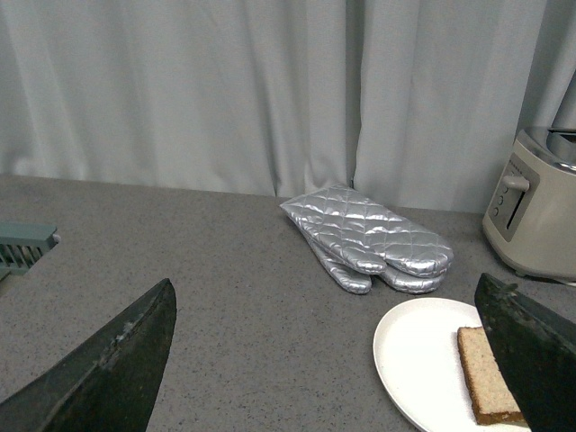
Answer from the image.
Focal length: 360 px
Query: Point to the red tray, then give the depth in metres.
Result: I can't spot any red tray.
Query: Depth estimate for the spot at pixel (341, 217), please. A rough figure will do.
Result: 0.60 m
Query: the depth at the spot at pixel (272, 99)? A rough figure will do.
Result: 0.63 m
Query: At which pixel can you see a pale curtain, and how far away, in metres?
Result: (180, 90), 0.63 m
